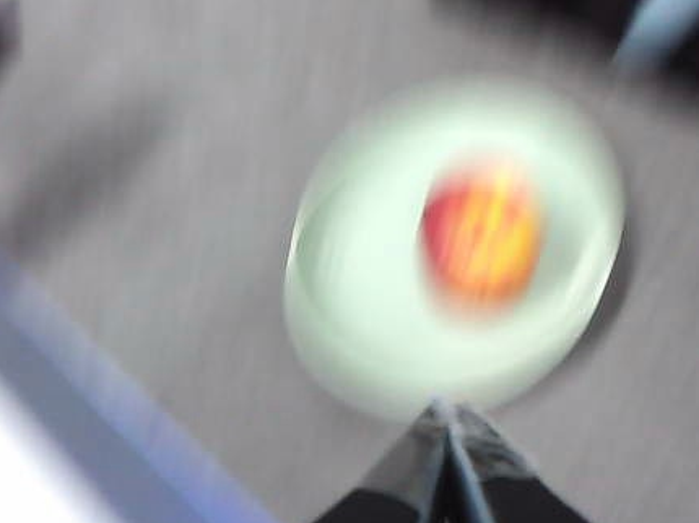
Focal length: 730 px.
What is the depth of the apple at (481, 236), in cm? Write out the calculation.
Physical size ≈ 7.8 cm
Opposite edges: (481, 169), (481, 309)
Size in the image = 309 − 169 = 140 px
Depth = focal length × physical size / size in the image = 730 × 7.8 / 140 = 40.7 cm
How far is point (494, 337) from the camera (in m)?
0.427
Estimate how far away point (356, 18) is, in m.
0.594
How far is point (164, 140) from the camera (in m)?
0.562
